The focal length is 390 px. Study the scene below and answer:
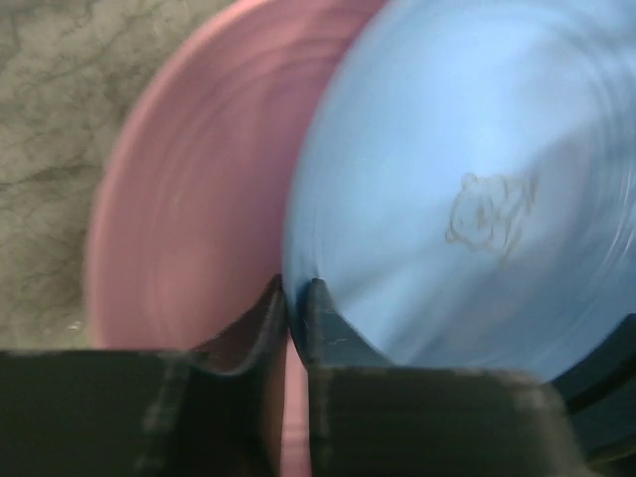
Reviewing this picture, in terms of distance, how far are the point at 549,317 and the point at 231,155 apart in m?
0.20

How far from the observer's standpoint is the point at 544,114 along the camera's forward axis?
17.5 cm

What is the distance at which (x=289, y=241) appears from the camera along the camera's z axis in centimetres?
14.9

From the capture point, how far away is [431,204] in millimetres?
173

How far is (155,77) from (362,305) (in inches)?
4.68

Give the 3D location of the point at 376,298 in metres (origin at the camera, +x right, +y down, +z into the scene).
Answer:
(0.027, 0.026, 0.176)

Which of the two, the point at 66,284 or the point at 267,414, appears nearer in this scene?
the point at 267,414

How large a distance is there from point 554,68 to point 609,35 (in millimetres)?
22

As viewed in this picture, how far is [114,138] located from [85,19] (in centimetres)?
3.4

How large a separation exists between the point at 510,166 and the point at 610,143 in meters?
0.05

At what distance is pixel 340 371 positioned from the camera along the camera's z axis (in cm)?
3.4

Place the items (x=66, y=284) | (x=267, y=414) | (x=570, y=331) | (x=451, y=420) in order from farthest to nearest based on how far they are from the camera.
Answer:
(x=570, y=331)
(x=66, y=284)
(x=267, y=414)
(x=451, y=420)

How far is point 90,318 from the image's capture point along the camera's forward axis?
125 millimetres

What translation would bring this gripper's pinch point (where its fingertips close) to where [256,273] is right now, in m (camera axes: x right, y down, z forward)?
(-0.017, -0.005, 0.002)

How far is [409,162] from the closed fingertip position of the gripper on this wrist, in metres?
0.07

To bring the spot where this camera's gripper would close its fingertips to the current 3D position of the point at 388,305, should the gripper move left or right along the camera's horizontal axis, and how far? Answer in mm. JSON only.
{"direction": "right", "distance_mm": 39}

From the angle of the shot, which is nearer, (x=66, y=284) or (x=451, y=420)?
(x=451, y=420)

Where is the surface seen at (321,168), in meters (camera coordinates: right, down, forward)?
(0.002, -0.027, 0.142)

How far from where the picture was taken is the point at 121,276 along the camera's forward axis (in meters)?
0.13

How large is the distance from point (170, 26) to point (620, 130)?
202 millimetres

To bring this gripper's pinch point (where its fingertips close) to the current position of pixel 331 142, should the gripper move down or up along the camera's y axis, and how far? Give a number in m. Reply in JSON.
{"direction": "up", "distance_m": 0.054}

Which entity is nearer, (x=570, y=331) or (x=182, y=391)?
(x=182, y=391)

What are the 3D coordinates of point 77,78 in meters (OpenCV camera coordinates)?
(-0.071, -0.048, 0.114)

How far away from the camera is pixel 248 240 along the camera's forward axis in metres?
0.15

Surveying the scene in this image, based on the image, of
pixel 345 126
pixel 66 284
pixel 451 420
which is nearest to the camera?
pixel 451 420

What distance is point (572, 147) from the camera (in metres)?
0.19

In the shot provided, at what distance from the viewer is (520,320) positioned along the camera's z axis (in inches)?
8.90
